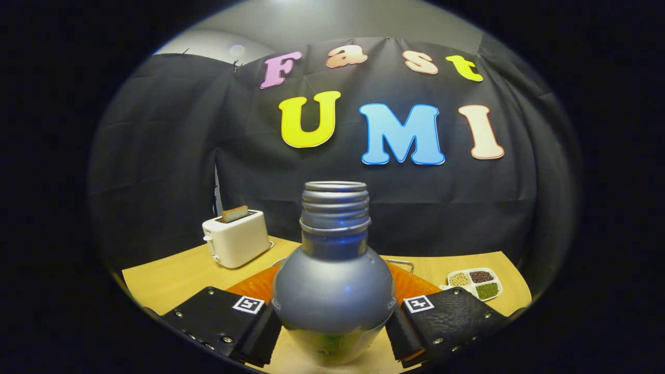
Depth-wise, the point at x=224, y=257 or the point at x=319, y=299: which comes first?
The point at x=319, y=299
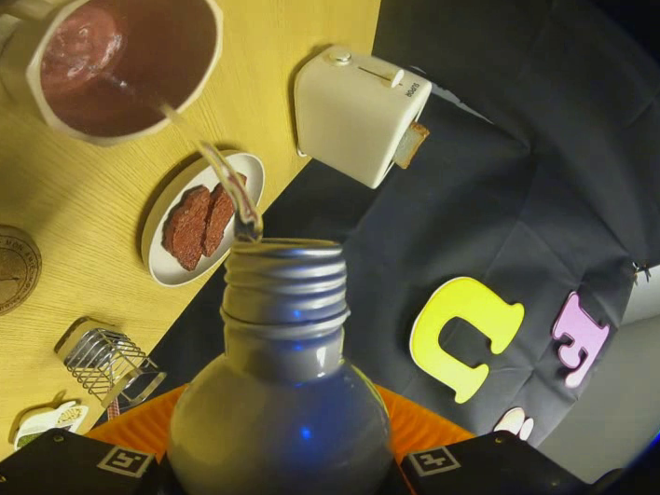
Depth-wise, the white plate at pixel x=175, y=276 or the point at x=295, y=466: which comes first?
The point at x=295, y=466
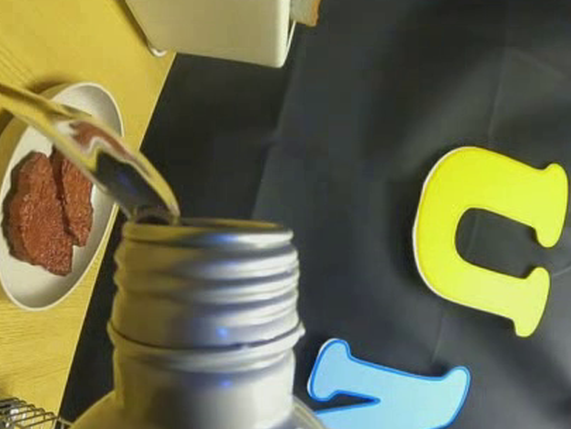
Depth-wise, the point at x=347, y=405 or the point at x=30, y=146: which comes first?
The point at x=30, y=146
